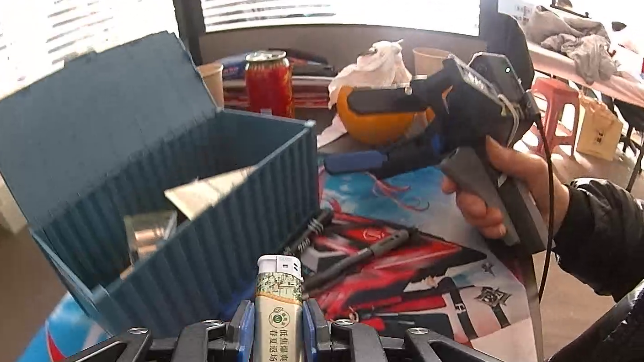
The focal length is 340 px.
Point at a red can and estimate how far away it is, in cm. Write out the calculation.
Position in the image: (269, 89)
Edge pixels: (245, 87), (291, 82)
Apparent size = √((291 - 245)² + (87 - 82)²) = 46 px
True size ≈ 6.3 cm
Distance = focal length · true size / apparent size = 340 · 6.3 / 46 = 46.6 cm
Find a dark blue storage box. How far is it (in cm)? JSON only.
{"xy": [88, 147], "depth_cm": 23.0}
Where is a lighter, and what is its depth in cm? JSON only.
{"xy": [279, 341], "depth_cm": 11.3}
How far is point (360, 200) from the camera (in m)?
0.342
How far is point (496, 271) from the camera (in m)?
0.249
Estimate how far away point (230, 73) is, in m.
0.601
